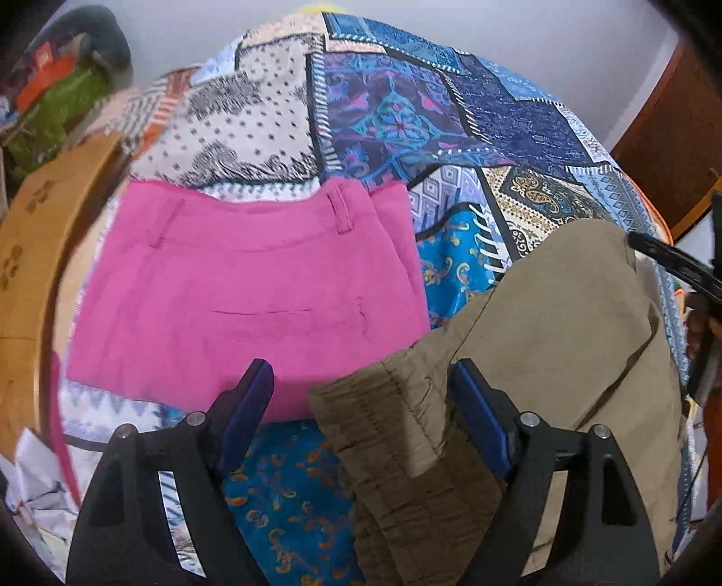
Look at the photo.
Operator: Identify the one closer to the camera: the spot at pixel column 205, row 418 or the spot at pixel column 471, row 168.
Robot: The spot at pixel column 205, row 418
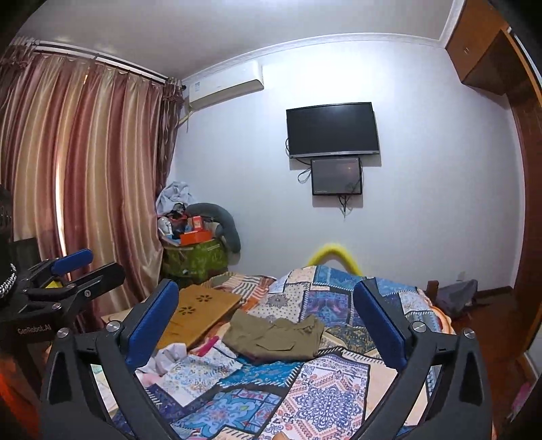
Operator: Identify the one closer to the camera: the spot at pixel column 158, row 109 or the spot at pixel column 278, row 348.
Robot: The spot at pixel column 278, row 348
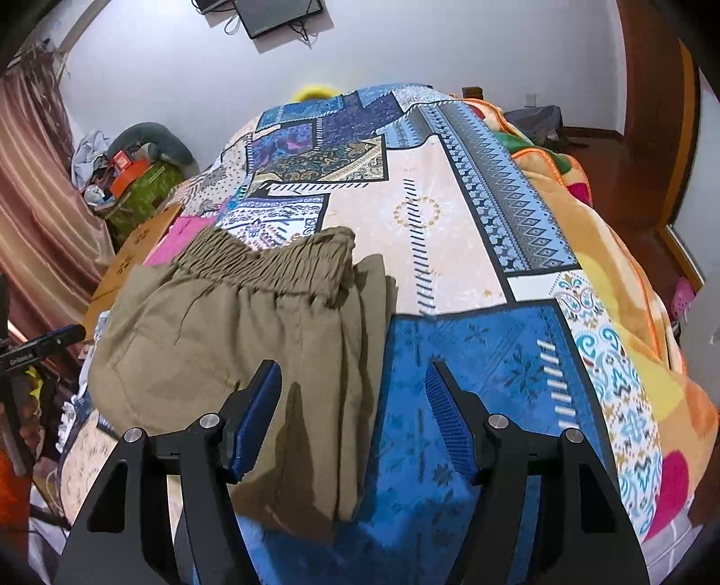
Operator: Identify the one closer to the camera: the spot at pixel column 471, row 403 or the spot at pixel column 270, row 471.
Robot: The spot at pixel column 471, row 403
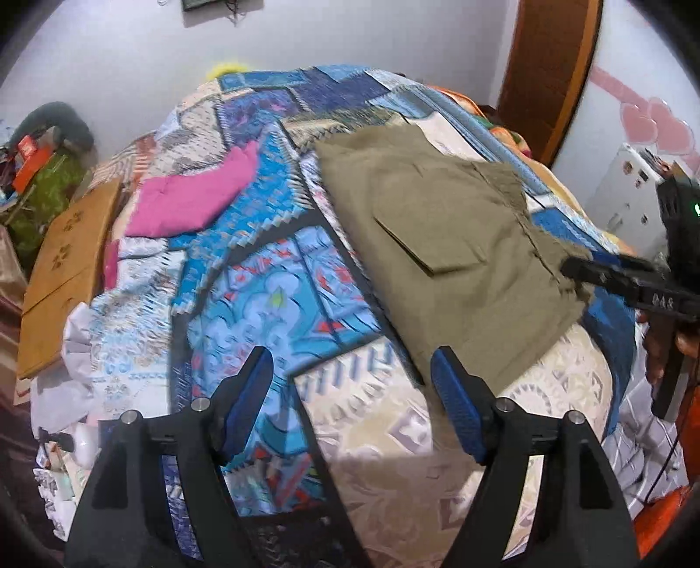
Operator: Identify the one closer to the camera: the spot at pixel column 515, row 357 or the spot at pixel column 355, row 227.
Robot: The spot at pixel column 515, row 357
